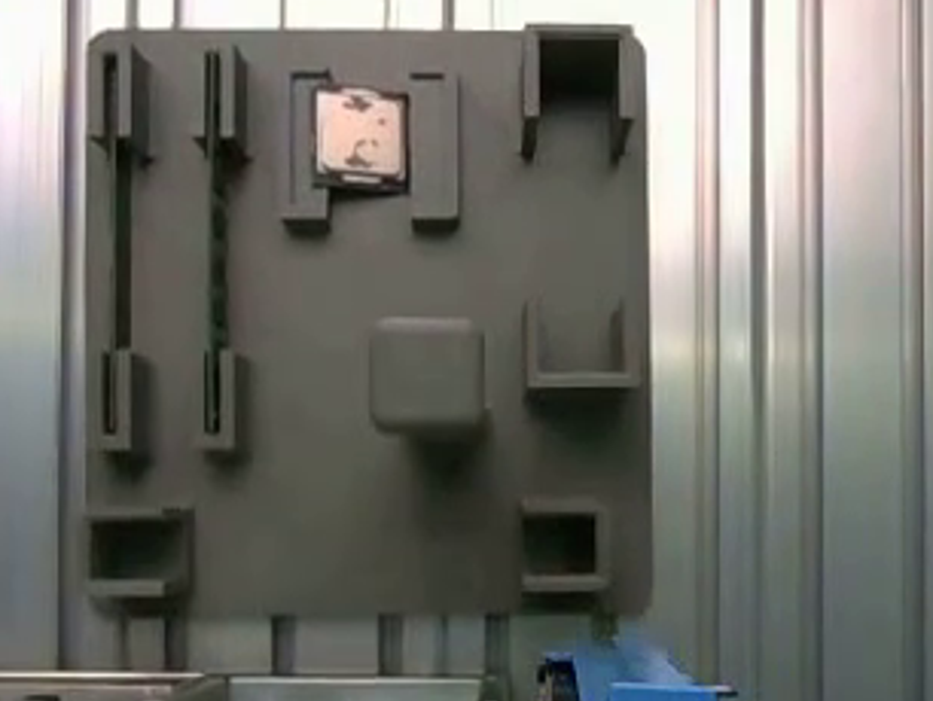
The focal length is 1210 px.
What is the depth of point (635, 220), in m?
0.458
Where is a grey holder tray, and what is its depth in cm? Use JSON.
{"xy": [370, 248], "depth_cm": 44.8}
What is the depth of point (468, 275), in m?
0.450
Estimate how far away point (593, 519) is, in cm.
42.2
